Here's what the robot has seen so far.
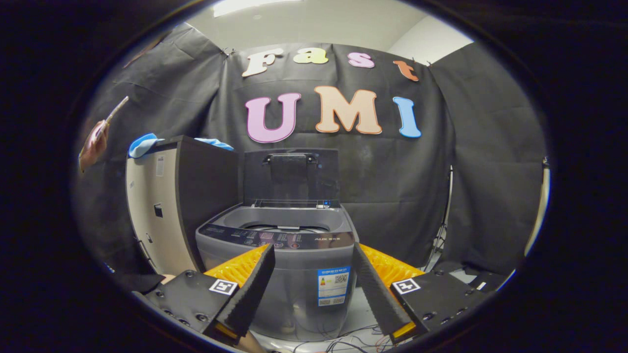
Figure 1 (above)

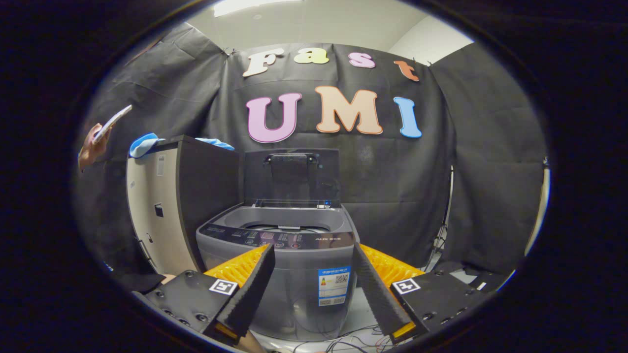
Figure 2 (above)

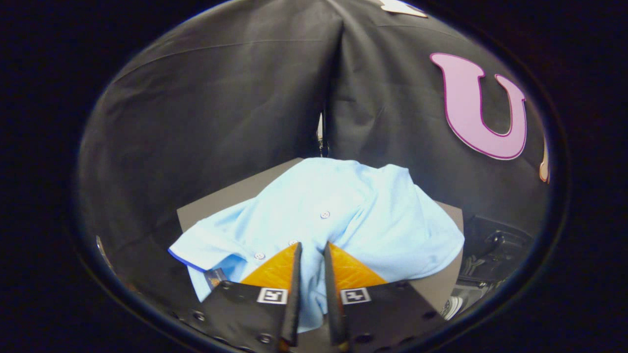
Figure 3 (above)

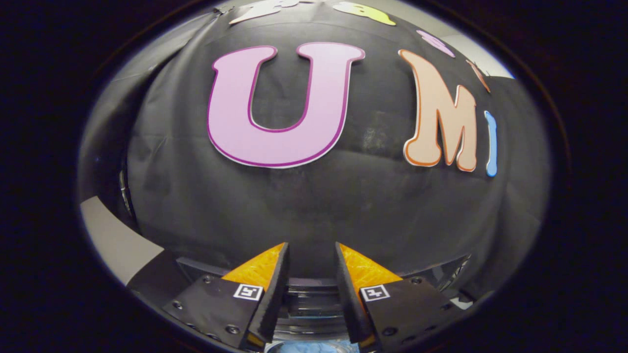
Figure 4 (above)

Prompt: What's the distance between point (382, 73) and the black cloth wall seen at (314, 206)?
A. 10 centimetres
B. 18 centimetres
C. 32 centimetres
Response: C.

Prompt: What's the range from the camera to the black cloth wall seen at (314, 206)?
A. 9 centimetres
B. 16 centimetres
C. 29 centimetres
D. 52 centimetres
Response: C.

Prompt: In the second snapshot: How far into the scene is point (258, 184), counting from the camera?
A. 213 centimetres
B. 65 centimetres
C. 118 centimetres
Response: B.

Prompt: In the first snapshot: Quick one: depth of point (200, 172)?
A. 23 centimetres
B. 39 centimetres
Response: B.

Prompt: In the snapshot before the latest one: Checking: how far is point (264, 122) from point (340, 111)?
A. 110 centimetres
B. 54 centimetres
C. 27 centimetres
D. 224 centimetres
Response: C.

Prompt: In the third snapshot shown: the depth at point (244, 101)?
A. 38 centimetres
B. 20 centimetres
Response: A.

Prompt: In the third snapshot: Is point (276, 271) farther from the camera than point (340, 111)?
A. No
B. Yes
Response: A.

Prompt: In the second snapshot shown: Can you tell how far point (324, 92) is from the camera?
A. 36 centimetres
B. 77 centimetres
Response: B.

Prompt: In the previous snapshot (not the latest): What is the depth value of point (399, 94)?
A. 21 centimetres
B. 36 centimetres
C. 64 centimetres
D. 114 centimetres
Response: B.

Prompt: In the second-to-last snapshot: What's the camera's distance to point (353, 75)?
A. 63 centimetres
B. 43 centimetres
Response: B.

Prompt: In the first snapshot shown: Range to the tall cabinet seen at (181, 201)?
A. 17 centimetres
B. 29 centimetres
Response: B.

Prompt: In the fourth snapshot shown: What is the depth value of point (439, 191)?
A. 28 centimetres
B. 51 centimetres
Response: A.

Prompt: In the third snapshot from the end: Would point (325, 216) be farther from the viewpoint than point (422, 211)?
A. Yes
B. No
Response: B.

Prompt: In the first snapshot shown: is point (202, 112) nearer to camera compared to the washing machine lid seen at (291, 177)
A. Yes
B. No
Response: B.

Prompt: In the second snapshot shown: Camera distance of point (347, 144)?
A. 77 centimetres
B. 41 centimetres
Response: A.

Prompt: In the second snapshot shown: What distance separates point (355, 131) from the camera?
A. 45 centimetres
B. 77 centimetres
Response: B.

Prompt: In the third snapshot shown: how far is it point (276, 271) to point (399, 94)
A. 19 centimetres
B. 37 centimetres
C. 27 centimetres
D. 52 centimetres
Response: D.

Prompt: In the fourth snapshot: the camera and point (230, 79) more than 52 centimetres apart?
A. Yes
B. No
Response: B.

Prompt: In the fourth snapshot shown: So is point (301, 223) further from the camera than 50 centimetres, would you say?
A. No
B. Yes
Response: A.

